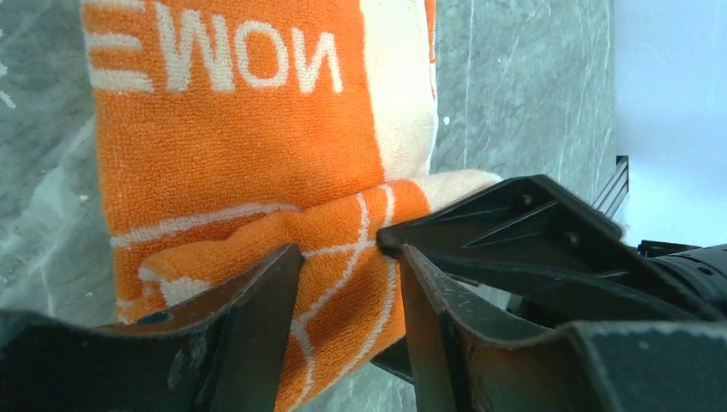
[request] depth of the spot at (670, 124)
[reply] 23.9 inches
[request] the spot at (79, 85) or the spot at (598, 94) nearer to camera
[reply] the spot at (79, 85)
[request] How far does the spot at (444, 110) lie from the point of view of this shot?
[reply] 10.6 inches
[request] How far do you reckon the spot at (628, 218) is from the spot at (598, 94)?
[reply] 12.7 inches
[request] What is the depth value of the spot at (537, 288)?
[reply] 5.3 inches
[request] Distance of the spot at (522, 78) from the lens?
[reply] 13.9 inches
